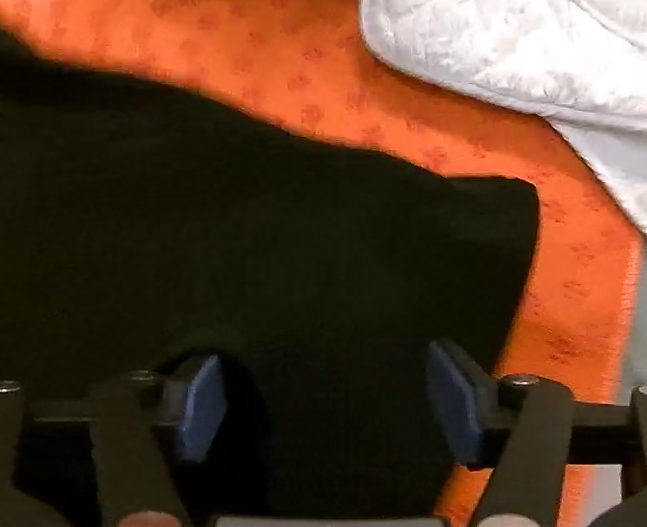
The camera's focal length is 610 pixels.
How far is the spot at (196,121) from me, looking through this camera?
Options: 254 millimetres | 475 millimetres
254 millimetres
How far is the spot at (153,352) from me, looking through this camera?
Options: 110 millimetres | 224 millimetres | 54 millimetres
224 millimetres
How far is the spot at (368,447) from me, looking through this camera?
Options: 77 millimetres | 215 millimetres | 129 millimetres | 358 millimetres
215 millimetres
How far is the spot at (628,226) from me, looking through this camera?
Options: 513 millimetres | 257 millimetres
257 millimetres
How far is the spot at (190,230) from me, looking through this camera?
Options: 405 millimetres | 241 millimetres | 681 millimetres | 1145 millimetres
241 millimetres
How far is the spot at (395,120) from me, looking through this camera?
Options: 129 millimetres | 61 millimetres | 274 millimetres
274 millimetres
